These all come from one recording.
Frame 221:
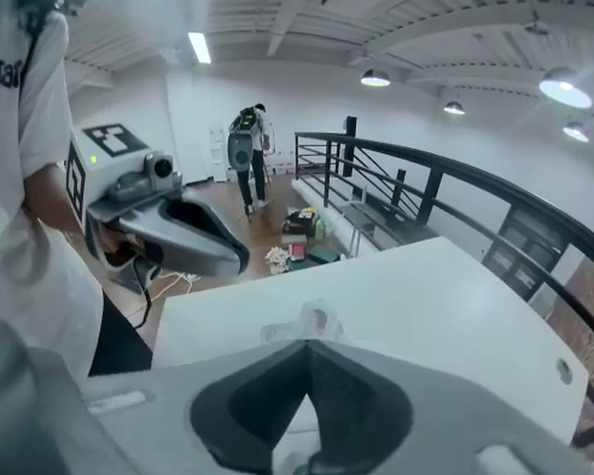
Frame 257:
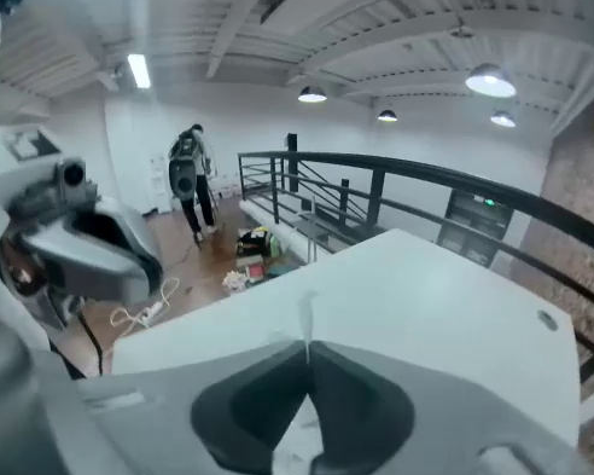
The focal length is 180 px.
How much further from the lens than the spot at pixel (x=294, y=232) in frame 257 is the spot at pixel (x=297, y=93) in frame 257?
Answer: 6.9ft
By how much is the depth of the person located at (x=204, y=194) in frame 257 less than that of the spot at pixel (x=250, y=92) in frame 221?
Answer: 3.8ft
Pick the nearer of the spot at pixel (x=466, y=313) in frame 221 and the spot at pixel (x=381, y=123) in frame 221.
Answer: The spot at pixel (x=466, y=313) in frame 221
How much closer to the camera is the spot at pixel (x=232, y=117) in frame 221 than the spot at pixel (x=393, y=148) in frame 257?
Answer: 6.3ft
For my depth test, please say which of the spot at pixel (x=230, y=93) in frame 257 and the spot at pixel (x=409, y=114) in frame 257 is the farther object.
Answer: The spot at pixel (x=409, y=114) in frame 257
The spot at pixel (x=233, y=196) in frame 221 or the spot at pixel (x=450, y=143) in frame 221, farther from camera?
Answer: The spot at pixel (x=450, y=143) in frame 221
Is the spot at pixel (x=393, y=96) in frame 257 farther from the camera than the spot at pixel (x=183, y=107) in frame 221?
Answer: Yep
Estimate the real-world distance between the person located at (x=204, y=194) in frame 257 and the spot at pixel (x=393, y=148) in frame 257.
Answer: 19.9ft
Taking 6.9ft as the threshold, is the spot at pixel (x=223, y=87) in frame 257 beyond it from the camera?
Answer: Yep
